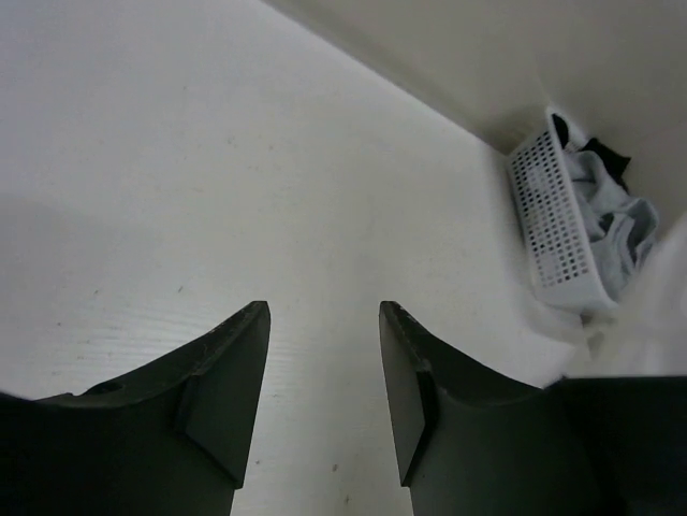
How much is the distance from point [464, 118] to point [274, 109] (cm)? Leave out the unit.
39.3
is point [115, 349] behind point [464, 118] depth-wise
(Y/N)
N
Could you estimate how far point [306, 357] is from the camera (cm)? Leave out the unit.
35.6
